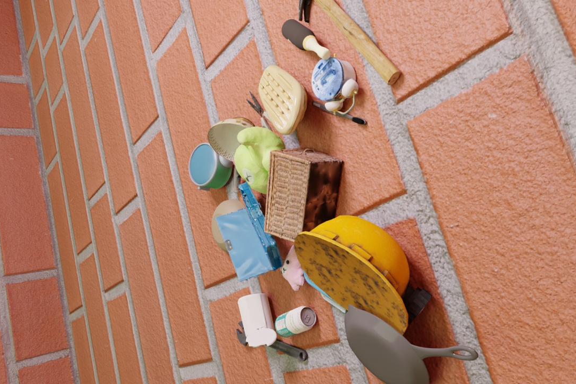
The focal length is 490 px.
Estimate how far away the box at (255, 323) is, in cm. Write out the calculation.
Edges: (251, 293), (263, 345)
Actual span ≈ 12.9 cm
Apparent span = √((263 − 251)² + (345 − 293)²) = 53 px
Depth = focal length × actual span / apparent span = 490 × 12.9 / 53 = 119.3 cm
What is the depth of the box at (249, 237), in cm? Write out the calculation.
Edges: (239, 185), (272, 270)
Actual span ≈ 21.6 cm
Apparent span = √((272 − 239)² + (270 − 185)²) = 91 px
Depth = focal length × actual span / apparent span = 490 × 21.6 / 91 = 116.3 cm
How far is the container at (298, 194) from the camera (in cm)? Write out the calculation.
Edges: (293, 148), (293, 241)
Actual span ≈ 19.9 cm
Apparent span = 241 − 148 = 93 px
Depth = focal length × actual span / apparent span = 490 × 19.9 / 93 = 104.8 cm
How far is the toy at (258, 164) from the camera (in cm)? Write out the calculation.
Edges: (273, 132), (251, 188)
Actual span ≈ 14.1 cm
Apparent span = √((273 − 251)² + (188 − 132)²) = 60 px
Depth = focal length × actual span / apparent span = 490 × 14.1 / 60 = 115.2 cm
